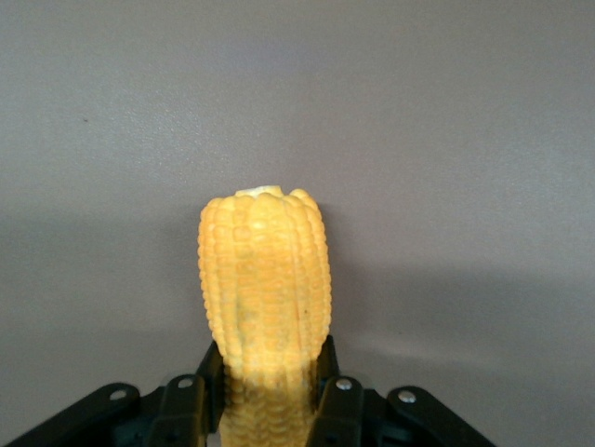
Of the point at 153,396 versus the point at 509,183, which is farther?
the point at 509,183

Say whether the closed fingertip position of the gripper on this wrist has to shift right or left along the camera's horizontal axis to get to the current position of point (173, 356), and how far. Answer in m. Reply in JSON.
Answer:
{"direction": "left", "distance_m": 0.051}

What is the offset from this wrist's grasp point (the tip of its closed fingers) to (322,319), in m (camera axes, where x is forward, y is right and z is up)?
(-0.028, 0.019, 0.024)

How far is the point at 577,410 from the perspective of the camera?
0.17 metres

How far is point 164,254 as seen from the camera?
17.2cm

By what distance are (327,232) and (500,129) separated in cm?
9.3

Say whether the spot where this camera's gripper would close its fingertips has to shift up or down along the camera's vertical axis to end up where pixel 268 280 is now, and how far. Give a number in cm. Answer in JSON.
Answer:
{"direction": "up", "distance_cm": 4.1}

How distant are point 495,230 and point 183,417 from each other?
5.88 inches

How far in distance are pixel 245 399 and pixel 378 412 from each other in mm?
47

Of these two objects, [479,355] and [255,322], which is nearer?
[255,322]

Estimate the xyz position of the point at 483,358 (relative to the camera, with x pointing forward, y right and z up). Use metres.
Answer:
(0.169, 0.087, -0.063)

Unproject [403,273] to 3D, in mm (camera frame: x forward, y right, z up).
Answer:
(169, 48, -23)

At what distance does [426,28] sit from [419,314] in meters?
0.13

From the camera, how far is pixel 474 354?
6.65 inches

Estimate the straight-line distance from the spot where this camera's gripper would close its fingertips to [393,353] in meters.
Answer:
0.06

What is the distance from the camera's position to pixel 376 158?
0.548 feet

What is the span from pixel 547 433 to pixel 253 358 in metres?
0.15

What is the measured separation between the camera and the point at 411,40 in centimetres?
16.5

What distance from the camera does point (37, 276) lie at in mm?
175

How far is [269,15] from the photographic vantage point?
16.7cm

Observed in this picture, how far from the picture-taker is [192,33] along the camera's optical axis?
0.551ft

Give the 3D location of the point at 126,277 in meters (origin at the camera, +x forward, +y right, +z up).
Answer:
(0.173, -0.084, -0.026)

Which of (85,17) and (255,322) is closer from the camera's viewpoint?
(255,322)

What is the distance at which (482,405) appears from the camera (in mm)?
170

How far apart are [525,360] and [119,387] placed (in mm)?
173
